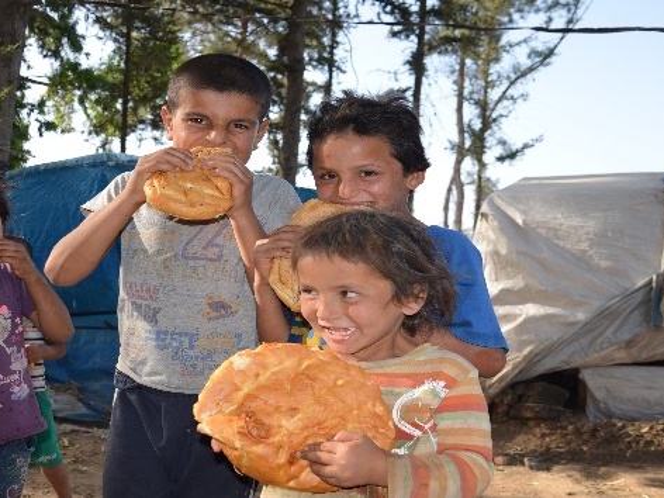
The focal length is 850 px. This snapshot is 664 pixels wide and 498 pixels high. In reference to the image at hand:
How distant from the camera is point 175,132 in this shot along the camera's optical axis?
8.76 feet

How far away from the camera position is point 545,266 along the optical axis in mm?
8720

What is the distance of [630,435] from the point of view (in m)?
8.24

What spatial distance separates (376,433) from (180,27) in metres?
18.2

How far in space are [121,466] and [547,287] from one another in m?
6.72

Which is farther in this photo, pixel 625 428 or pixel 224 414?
pixel 625 428

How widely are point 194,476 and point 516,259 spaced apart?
6.73m

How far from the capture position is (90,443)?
7529 mm

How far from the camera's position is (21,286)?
10.9ft

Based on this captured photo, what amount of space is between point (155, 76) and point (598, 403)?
1531 cm

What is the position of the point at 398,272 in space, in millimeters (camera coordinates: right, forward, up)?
(146, 1871, -51)

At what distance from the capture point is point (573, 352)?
28.1ft

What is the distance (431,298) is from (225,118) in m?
0.96

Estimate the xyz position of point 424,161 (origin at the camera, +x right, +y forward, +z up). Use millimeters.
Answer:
(276, 2565, 264)

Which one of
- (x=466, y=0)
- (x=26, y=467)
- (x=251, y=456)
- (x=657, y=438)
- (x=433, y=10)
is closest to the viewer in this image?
(x=251, y=456)

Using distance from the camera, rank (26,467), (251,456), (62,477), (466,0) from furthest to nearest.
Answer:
(466,0), (62,477), (26,467), (251,456)

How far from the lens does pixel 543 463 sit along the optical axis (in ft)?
24.8

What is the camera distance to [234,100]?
2.61 meters

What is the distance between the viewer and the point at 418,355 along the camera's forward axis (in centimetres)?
194

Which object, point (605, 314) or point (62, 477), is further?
point (605, 314)

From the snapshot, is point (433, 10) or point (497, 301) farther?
point (433, 10)

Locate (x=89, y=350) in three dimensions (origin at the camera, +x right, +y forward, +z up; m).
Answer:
(-2.55, 8.89, -1.07)

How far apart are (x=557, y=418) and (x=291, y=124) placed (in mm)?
8534
